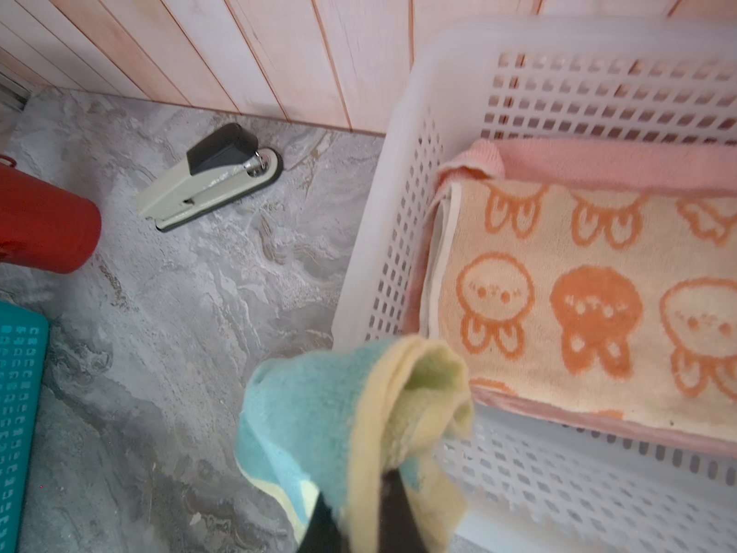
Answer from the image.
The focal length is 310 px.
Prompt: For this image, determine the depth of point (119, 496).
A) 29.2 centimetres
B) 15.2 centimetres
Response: A) 29.2 centimetres

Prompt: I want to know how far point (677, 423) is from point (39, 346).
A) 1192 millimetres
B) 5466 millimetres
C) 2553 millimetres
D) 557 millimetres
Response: D) 557 millimetres

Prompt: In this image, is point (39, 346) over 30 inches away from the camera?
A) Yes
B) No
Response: B) No

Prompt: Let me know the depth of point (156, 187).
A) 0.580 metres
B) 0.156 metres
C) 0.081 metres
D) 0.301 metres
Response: D) 0.301 metres

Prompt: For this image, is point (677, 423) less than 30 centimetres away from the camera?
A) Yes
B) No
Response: A) Yes

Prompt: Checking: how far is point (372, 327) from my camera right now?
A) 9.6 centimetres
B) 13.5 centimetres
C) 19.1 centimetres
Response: C) 19.1 centimetres

